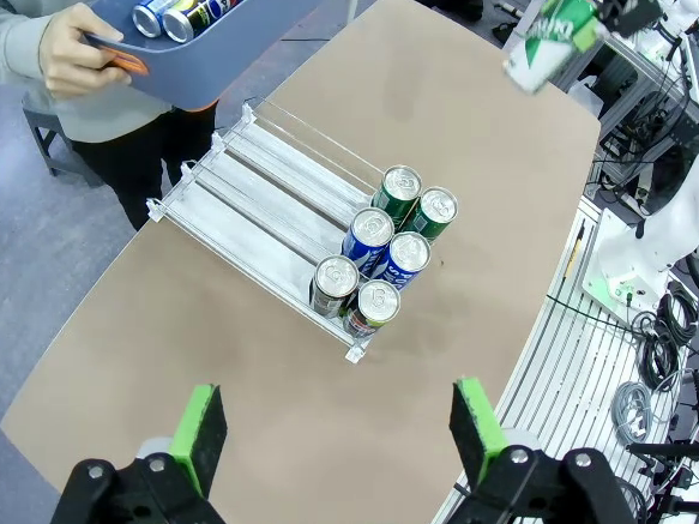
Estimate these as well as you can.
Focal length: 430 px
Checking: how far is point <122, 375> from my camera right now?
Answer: ~0.531 metres.
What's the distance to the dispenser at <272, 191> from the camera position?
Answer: ~0.654 metres.
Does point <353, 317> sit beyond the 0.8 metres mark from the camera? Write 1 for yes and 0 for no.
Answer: 0
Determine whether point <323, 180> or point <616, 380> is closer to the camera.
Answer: Point <323, 180>.
